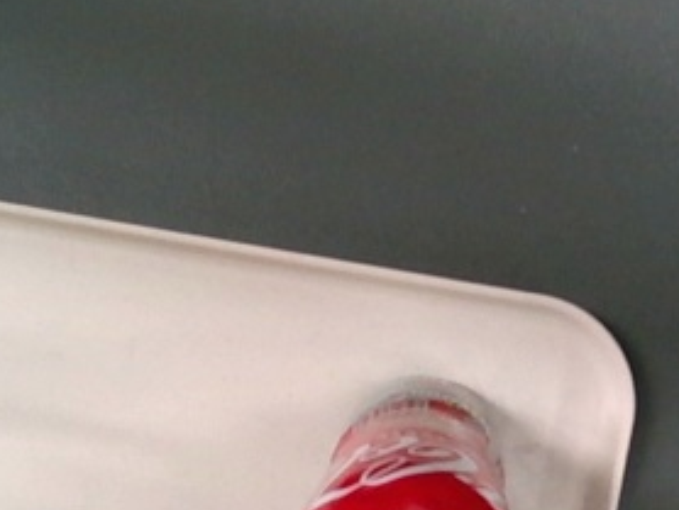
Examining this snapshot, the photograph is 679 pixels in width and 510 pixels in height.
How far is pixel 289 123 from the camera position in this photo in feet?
1.050

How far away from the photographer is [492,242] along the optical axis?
0.306 meters

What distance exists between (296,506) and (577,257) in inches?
4.87

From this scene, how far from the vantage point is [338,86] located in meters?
0.318

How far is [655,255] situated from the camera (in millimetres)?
296

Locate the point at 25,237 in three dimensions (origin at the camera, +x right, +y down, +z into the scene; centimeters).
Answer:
(-10.6, -0.5, 33.3)

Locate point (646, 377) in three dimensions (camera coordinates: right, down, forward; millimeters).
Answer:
(99, 39, 294)

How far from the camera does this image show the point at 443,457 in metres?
0.208

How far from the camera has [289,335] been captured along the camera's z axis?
12.38 inches

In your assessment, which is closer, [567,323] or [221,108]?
[567,323]

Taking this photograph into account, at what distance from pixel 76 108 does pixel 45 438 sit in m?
0.113

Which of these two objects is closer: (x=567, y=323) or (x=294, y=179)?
(x=567, y=323)

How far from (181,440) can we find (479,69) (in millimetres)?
158

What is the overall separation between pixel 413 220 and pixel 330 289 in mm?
35

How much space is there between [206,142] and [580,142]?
0.124m

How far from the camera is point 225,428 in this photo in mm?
316

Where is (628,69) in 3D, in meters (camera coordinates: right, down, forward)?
(0.094, -0.060, 0.302)

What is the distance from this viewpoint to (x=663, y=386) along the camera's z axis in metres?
0.293

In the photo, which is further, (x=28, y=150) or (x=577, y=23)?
(x=28, y=150)

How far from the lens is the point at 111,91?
0.332 meters

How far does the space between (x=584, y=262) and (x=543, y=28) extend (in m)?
0.078
